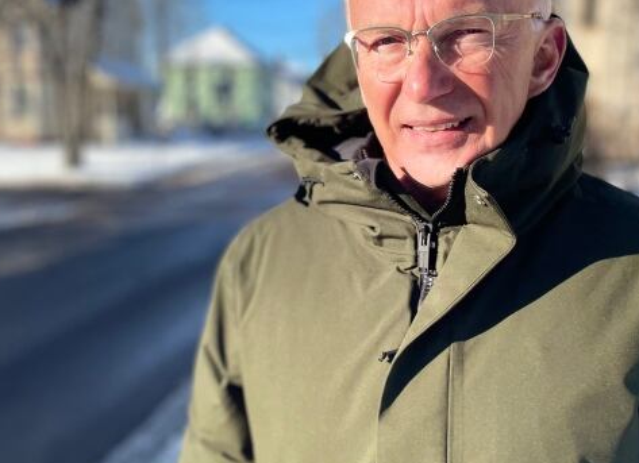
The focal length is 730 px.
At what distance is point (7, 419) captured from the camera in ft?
15.6

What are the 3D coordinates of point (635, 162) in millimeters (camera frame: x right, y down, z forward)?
(6164, -1348, 14615)

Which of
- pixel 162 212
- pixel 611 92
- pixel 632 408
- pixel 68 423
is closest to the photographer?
pixel 632 408

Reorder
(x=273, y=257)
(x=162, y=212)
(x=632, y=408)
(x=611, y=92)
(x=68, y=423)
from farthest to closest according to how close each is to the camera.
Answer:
(x=611, y=92) > (x=162, y=212) > (x=68, y=423) > (x=273, y=257) > (x=632, y=408)

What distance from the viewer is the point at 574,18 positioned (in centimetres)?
2251

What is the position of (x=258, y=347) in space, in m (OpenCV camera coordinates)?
(-0.12, 0.22, 1.41)

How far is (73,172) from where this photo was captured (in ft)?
78.3

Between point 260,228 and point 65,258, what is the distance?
9.29 metres

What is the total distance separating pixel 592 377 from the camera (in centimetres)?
116

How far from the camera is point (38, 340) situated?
641 centimetres

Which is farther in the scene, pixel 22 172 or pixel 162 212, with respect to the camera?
pixel 22 172

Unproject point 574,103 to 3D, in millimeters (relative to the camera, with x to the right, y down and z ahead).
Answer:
(447, -225, 1307)

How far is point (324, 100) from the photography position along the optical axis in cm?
157

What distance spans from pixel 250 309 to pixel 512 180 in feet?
1.84

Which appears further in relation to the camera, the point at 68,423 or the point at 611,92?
the point at 611,92

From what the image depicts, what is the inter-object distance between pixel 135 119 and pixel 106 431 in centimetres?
4106

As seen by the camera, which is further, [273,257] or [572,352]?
[273,257]

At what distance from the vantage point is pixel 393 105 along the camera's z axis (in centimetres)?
128

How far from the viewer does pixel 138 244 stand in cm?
1133

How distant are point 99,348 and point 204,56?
6501cm

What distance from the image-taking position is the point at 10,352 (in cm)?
606

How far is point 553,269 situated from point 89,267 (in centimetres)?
898

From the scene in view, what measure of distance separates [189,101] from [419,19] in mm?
65142
